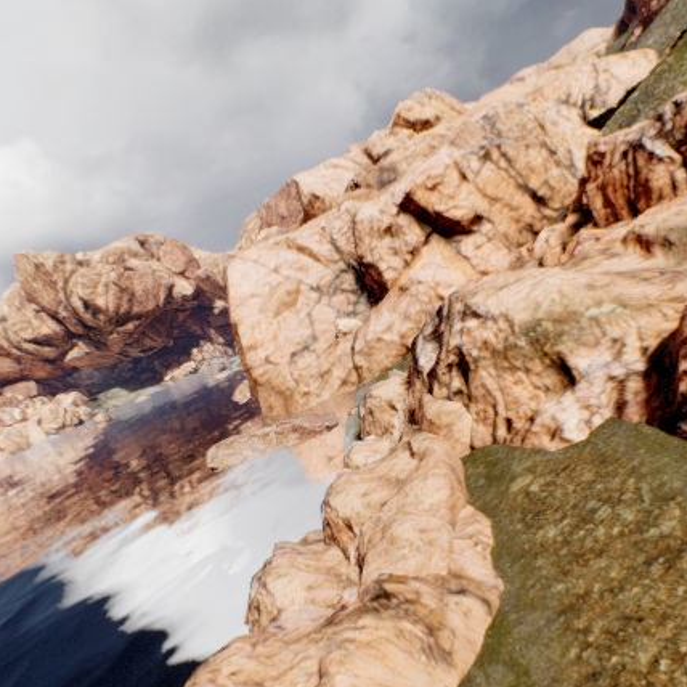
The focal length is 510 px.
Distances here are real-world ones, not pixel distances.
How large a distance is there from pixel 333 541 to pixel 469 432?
8.88 m

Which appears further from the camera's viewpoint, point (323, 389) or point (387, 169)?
point (387, 169)

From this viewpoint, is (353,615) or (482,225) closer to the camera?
(353,615)

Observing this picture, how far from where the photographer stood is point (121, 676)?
2212 centimetres

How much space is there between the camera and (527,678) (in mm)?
12110

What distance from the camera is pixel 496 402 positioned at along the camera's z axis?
80.9 ft

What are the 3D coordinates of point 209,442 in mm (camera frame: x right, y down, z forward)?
(-16037, 12162, 60925)

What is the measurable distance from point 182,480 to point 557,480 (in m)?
39.9

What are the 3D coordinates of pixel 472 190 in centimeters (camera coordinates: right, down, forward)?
(1464, -1679, 6029)

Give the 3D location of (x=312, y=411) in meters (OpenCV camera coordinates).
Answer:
(-3.41, 7.80, 55.94)

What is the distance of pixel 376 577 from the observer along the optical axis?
15.7m

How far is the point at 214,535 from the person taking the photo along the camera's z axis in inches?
1326

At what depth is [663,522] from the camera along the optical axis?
1401 centimetres

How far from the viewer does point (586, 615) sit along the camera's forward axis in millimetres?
12774

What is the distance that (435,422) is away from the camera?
26.2 m

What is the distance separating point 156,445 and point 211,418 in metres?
8.42

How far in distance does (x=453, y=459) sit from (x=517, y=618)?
10306 mm

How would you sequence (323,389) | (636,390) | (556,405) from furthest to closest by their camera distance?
(323,389)
(556,405)
(636,390)

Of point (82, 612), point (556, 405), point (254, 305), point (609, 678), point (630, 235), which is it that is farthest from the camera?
point (254, 305)

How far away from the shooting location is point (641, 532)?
14.2 m

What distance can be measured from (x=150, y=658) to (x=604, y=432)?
2252 cm

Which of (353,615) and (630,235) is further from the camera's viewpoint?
(630,235)

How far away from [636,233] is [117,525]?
45.6 meters
